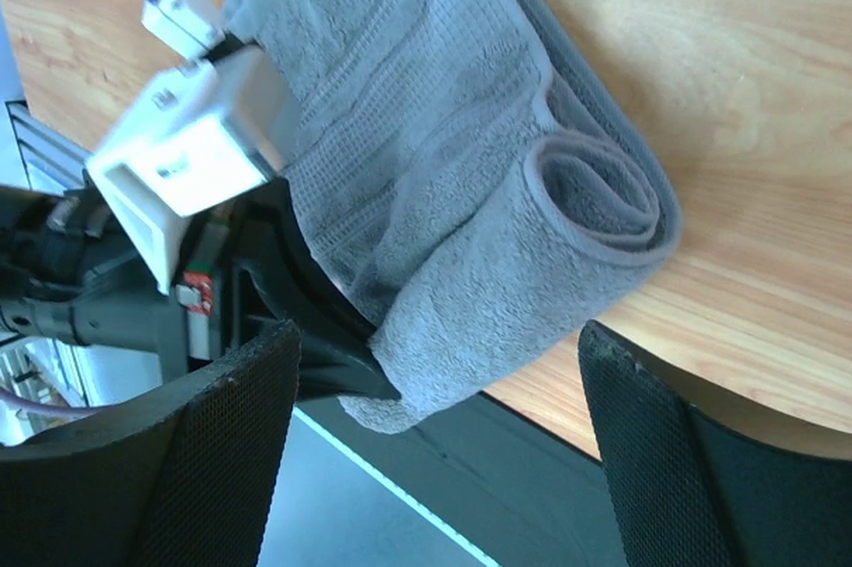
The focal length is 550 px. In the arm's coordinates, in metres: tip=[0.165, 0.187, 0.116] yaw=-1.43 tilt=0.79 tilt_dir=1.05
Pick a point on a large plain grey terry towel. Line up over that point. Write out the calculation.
Large plain grey terry towel: pixel (471, 206)
Where the gripper would land: (529, 272)
Gap right in the picture ≈ -0.045 m
Gap up in the picture ≈ 0.006 m
Picture right, in the arm's axes = (cos(yaw), sin(yaw)) = (cos(-1.43), sin(-1.43)) = (0.140, -0.990)
Picture up, in the arm's axes = (-sin(yaw), cos(yaw)) = (0.990, 0.140)
Move = gap right * picture right + gap up * picture up = -0.045 * (0.140, -0.990) + 0.006 * (0.990, 0.140) = (0.000, 0.045) m
Target = tip + move = (0.165, 0.187) + (0.000, 0.045) = (0.165, 0.232) m
Distance to move = sqrt(0.000^2 + 0.045^2) = 0.045 m
Lined up before moving (within 0.02 m)? 0.045 >= 0.02, so no
